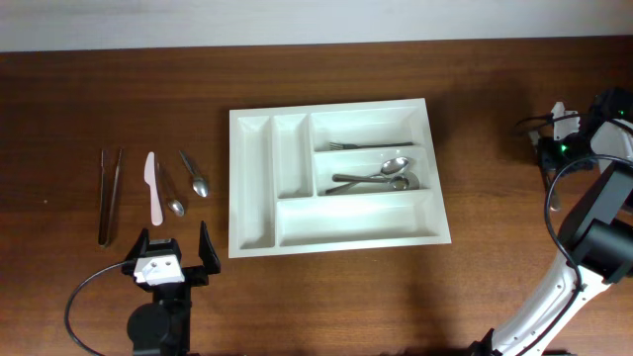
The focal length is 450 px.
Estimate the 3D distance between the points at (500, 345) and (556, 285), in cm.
13.1
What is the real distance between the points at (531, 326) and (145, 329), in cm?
53.0
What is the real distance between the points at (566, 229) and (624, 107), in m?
0.329
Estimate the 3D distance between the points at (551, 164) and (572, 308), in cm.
36.6
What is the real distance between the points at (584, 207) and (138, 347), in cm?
60.1
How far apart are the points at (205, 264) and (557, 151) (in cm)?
69.0
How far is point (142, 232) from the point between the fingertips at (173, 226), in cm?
5.0
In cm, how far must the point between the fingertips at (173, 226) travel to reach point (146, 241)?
5.1
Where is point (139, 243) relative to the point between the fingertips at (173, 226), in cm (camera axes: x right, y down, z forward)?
-4.4, 2.4, -3.3
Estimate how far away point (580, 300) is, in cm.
59.8
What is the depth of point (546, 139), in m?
0.896
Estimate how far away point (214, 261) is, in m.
0.725
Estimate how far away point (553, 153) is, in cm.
89.1
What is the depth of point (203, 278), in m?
0.721
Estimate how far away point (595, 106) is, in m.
0.815
